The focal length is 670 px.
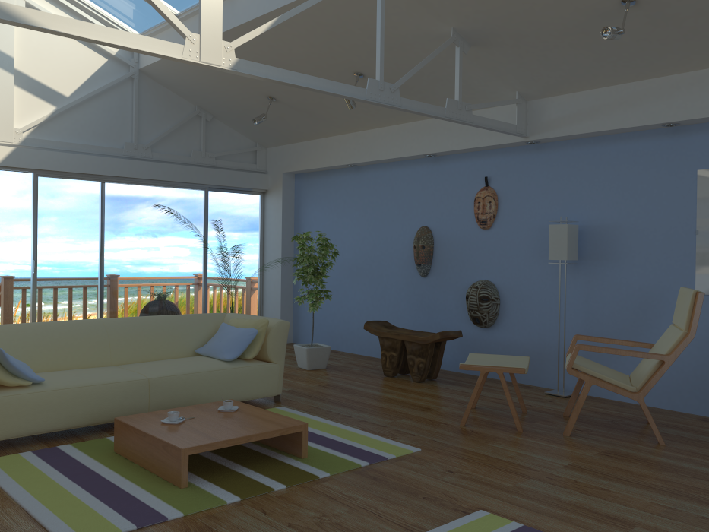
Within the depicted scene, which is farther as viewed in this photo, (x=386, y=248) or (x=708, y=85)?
(x=386, y=248)

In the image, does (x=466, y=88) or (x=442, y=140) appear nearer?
(x=466, y=88)

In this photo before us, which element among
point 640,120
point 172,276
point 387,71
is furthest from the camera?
point 172,276

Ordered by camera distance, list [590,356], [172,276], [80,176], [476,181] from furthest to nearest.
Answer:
1. [172,276]
2. [80,176]
3. [476,181]
4. [590,356]

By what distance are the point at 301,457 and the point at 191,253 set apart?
4.82 meters

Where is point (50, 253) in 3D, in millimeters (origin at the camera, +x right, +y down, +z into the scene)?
(-3204, -132, 7051)

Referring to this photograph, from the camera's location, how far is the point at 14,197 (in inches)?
500

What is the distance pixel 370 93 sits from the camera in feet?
15.3

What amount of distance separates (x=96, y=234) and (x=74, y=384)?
3.54 metres

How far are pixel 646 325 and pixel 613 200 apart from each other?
1.05 m

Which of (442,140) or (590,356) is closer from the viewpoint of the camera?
(590,356)

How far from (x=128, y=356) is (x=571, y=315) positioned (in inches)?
145

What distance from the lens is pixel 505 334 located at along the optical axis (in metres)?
6.39

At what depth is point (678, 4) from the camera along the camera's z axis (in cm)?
436

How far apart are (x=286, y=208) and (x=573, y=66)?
434cm

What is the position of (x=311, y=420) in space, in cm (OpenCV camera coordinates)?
(-30, 108, 470)

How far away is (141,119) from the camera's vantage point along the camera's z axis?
7725 mm

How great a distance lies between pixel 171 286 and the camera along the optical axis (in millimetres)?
8009

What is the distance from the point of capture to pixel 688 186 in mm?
5175

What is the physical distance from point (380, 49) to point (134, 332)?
2791mm

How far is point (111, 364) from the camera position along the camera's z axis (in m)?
4.96

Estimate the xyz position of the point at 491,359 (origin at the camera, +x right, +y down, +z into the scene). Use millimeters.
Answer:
(1019, 699, 5050)

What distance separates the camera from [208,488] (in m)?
3.33
